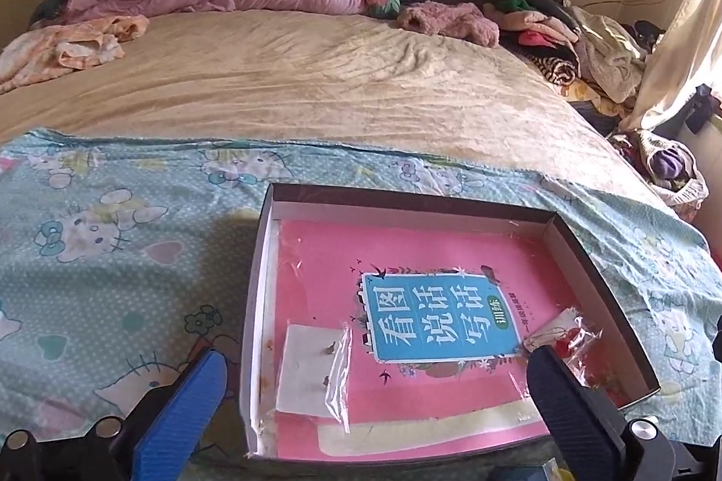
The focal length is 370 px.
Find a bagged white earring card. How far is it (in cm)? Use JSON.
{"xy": [312, 369], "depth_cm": 21.5}
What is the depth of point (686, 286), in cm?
39.6
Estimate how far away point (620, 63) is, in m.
1.299
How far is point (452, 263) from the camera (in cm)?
32.9
